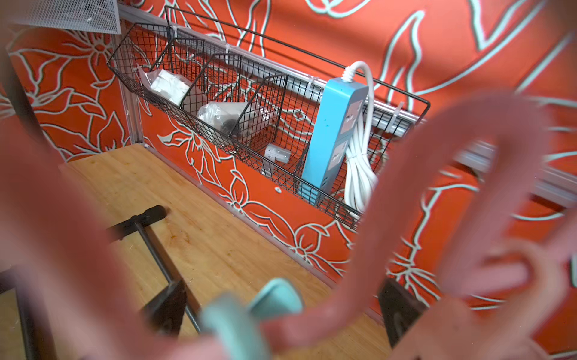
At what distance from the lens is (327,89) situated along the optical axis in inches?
8.44

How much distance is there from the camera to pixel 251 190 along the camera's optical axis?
0.58 metres

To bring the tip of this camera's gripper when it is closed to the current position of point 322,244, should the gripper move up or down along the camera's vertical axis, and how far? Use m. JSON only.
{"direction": "down", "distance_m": 0.112}

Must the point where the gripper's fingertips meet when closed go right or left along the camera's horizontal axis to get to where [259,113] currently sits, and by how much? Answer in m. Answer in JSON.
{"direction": "left", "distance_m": 0.044}

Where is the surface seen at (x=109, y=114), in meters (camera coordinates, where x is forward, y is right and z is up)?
(0.697, -0.598, 0.198)

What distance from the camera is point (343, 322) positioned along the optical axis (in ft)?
0.27

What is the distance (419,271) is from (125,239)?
64.9 cm

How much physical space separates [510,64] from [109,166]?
3.000 ft

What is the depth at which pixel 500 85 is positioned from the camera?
25.6 cm

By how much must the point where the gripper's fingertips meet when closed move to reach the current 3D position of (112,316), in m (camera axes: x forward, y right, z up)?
(-0.033, -0.053, 0.010)

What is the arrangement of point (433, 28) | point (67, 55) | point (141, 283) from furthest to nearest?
point (67, 55), point (141, 283), point (433, 28)

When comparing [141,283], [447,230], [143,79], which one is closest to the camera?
[143,79]

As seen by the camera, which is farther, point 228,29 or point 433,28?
point 228,29

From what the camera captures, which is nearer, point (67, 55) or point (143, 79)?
point (143, 79)

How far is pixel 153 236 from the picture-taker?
0.49 meters

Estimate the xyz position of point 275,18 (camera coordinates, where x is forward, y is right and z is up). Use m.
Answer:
(0.376, -0.013, 0.273)

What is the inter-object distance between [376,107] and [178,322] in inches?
12.99

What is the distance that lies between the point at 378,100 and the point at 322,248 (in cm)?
35.0

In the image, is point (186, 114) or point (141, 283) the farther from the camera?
point (141, 283)

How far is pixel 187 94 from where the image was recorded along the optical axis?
0.33 m

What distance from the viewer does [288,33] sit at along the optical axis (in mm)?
372

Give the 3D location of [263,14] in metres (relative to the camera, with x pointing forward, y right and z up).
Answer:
(0.385, -0.036, 0.286)

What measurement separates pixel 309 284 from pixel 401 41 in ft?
1.59

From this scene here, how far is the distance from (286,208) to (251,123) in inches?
9.81

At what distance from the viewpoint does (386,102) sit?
327 mm

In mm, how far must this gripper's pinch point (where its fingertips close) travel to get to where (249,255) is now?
451

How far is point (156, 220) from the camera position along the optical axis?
523mm
